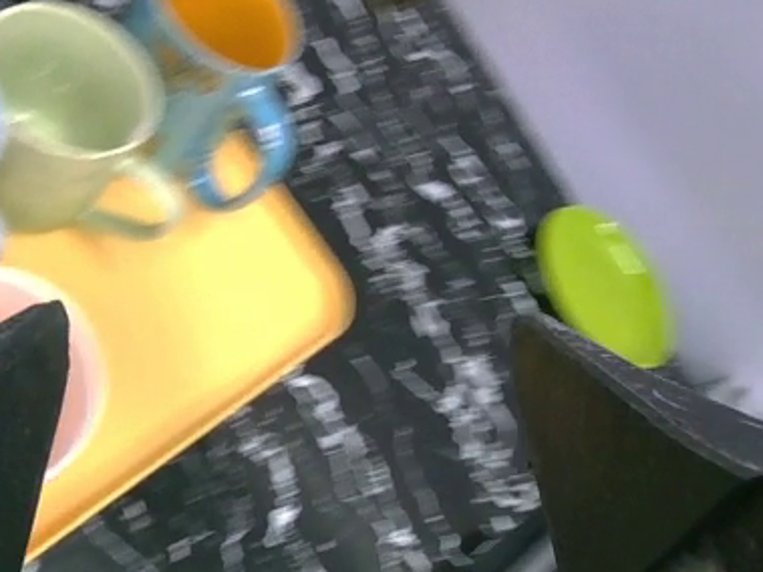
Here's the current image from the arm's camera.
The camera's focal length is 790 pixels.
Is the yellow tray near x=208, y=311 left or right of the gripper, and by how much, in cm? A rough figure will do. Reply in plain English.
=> Measured left/right from the fingertips, the yellow tray near x=208, y=311 sits 5cm left.
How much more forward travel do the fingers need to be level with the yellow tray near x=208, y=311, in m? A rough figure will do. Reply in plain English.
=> In the pointing direction, the distance still to close between the jaws and the yellow tray near x=208, y=311 is 0.18m.
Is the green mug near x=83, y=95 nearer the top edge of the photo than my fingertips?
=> Yes.
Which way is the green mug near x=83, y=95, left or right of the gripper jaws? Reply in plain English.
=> With respect to the fingers, the green mug near x=83, y=95 is located on the left.
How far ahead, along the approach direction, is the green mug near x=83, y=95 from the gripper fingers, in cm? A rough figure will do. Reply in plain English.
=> Along the gripper's pointing direction, the green mug near x=83, y=95 lies ahead of the fingertips by 24cm.
